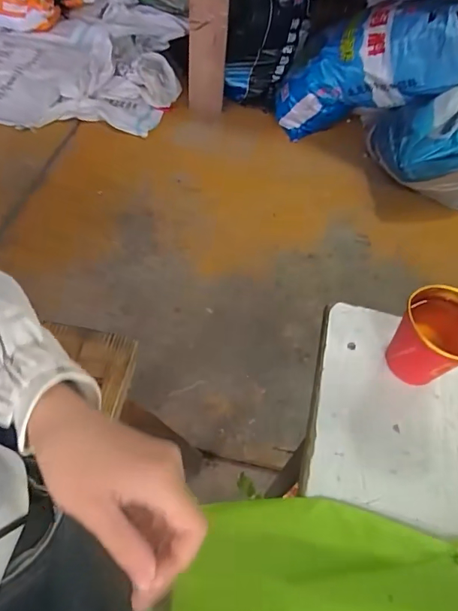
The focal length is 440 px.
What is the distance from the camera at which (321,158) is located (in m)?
1.686

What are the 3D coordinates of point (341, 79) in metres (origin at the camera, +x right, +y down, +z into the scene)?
(0.396, -0.793, 1.508)

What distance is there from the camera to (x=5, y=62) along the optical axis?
1948 millimetres

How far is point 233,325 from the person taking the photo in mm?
1321

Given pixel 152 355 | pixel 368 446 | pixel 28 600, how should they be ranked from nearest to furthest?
pixel 28 600 → pixel 368 446 → pixel 152 355

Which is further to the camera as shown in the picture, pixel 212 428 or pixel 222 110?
pixel 222 110

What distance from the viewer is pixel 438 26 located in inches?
48.18

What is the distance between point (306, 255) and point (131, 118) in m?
0.927

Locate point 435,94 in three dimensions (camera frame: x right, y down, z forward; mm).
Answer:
(679, -693, 1407)

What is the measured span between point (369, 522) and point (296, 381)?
85.8cm

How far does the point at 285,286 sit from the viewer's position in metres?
1.514

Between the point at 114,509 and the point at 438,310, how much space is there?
316 mm

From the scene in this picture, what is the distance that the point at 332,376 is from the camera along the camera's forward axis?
43.8cm

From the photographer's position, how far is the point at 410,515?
37.8cm

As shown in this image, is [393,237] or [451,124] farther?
[393,237]

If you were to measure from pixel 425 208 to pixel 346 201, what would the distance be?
29.7 centimetres

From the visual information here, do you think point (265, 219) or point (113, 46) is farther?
point (113, 46)

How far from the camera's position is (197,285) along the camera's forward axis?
1.371 metres

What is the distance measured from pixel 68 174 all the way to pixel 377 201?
111.6cm

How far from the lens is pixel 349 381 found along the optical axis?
43.8 centimetres

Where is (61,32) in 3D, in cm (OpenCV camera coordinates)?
(-81.7, -133.3, 212.2)

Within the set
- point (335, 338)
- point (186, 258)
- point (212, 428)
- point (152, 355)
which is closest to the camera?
point (335, 338)

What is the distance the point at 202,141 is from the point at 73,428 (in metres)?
1.656
